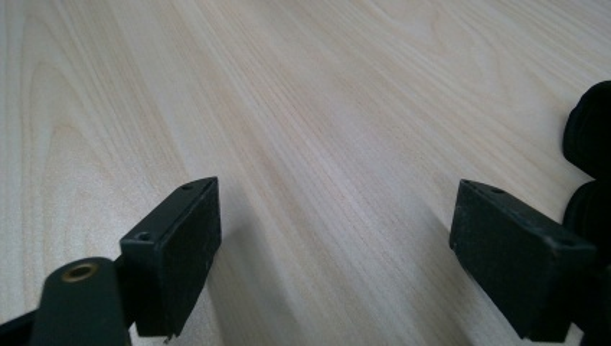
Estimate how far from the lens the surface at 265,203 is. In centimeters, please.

Close to 11.1 cm.

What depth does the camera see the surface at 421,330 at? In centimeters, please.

Its depth is about 9.1 cm.

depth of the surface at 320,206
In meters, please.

I'd estimate 0.110 m.

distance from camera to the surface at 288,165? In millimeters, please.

The camera is 118 mm from the surface at 288,165.

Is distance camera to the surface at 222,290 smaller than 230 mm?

Yes.

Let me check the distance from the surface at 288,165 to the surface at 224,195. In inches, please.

Approximately 1.0 in.

